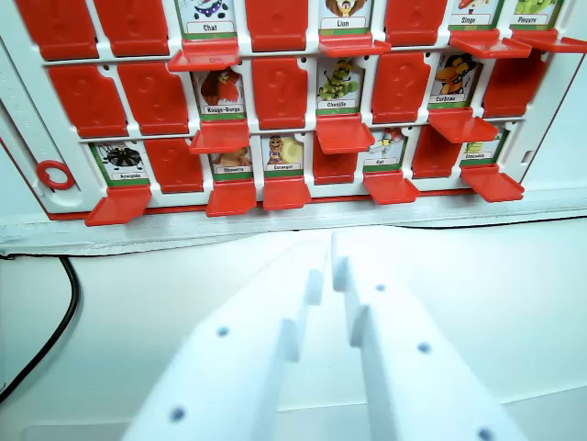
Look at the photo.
Is the distance from the camera to the white table at (x=514, y=303) greater than the distance to the Rouge-Gorge card at (x=224, y=92)?
Yes
depth check: the spot at pixel (x=447, y=66) vs the spot at pixel (x=54, y=427), which is farther
The spot at pixel (x=54, y=427) is the more distant one.
From where this photo was taken, how far away is the Chenille card at (x=337, y=84)?
I'd estimate 17.7 centimeters.
